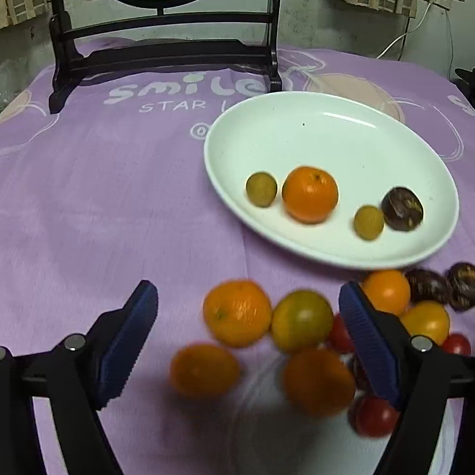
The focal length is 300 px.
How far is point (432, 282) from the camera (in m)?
0.176
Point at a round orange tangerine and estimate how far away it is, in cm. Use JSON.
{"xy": [310, 193], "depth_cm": 22.0}
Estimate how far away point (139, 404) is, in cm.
14.3
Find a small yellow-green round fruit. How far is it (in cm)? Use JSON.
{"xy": [261, 188], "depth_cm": 23.2}
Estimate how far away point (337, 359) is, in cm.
14.0
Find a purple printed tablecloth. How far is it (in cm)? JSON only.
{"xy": [54, 213], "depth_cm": 23.3}
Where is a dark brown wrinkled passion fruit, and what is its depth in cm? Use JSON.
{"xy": [402, 208], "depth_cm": 23.1}
